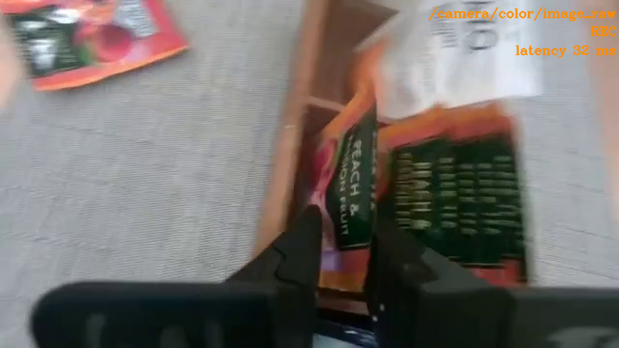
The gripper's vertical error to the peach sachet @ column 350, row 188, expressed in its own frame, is 0.8 inches up.
